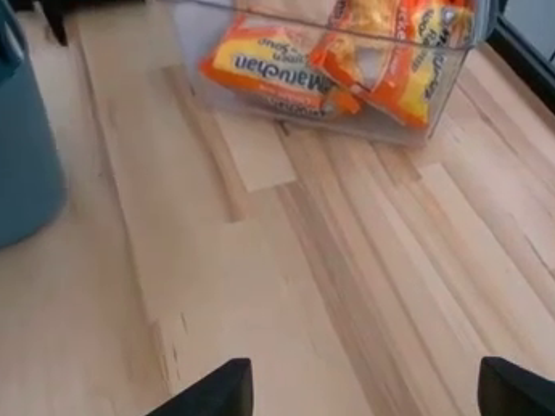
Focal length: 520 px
> What side-to-side motion aligns the claw with the packet at [256, 65]? Roughly is fine. Tell me briefly.
Should be 7 cm left.
> Tell me the up/down offset of the packet at [256, 65] relative to the end effector's line of sight in the wrist image. Roughly is fine. Answer in a sentence.
You need 8 cm up.
> How much approach distance remains between the fingertips and the packet at [256, 65]? Roughly is fine. Tell me briefly.
About 37 cm, forward only.
